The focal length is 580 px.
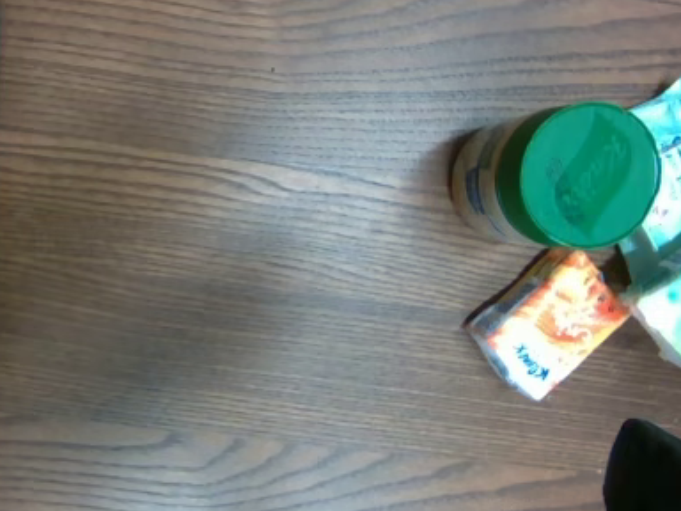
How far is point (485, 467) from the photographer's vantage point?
0.37 meters

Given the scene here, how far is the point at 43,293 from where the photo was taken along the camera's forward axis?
12.17 inches

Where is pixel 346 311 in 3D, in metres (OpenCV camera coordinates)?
(0.002, 0.033, 0.343)

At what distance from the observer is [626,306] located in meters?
0.34

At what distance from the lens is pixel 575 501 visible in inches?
15.02

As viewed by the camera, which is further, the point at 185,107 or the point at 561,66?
the point at 561,66

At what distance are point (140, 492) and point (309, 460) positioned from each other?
0.10 metres

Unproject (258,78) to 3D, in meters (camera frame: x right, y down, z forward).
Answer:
(-0.047, -0.100, 0.322)

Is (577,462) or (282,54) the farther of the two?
(577,462)

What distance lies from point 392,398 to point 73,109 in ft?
0.82

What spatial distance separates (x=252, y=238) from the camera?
0.33m

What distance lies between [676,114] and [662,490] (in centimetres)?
32.5

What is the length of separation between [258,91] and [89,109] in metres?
0.10

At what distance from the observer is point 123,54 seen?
306 mm

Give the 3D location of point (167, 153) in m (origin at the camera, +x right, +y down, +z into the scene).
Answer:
(-0.098, -0.058, 0.316)

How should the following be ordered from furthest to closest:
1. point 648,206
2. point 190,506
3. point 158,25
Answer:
point 190,506
point 158,25
point 648,206

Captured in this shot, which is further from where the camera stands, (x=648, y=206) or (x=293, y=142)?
(x=293, y=142)

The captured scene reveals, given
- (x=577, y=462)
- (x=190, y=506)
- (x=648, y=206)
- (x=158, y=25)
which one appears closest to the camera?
(x=648, y=206)

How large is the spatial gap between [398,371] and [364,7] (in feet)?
0.69

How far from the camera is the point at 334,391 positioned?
1.137 feet

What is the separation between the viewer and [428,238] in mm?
349

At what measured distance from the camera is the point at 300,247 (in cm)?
33.5

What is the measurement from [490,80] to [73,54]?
23.8 centimetres
